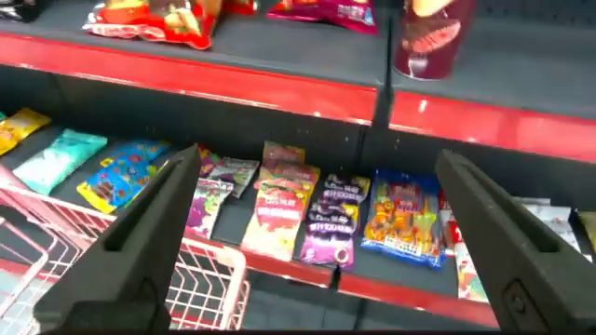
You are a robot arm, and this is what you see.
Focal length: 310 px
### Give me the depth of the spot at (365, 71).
0.372 metres

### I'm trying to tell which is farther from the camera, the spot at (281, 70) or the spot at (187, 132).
the spot at (187, 132)

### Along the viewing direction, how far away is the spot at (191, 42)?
0.427 metres

